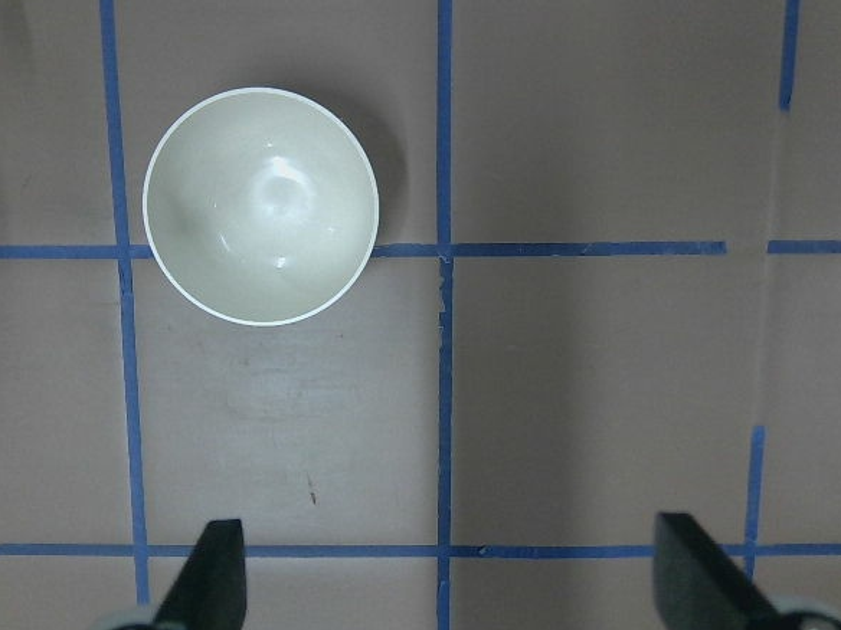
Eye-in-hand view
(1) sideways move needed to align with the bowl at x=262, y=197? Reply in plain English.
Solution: From here, 11.0 centimetres left.
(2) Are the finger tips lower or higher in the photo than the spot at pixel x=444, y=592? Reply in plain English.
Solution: In the photo, the finger tips appear higher than the spot at pixel x=444, y=592.
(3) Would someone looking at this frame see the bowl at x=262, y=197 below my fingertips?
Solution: No.
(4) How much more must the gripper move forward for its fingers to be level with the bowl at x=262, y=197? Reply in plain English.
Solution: About 34.1 centimetres along the axis.
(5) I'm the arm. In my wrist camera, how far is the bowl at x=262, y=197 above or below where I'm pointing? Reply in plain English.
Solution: 8.7 centimetres up relative to the gripper axis.
